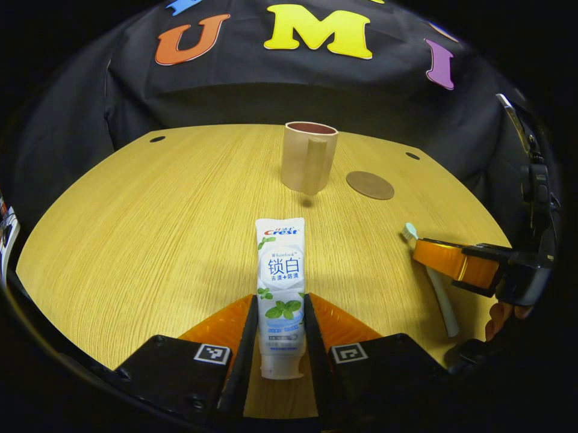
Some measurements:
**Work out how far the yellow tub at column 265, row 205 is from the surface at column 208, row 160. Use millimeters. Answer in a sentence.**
I can't find the yellow tub in this picture.

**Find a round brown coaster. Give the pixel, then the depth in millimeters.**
column 370, row 184, 302 mm

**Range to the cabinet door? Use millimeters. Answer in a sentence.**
I can't see the cabinet door here.

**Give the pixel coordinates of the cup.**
column 309, row 157

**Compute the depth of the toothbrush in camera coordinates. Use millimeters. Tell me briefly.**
Roughly 147 mm from the viewpoint.

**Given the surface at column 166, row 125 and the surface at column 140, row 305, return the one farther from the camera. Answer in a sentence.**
It's the surface at column 166, row 125.

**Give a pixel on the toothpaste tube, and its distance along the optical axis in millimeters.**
column 280, row 282, 136 mm

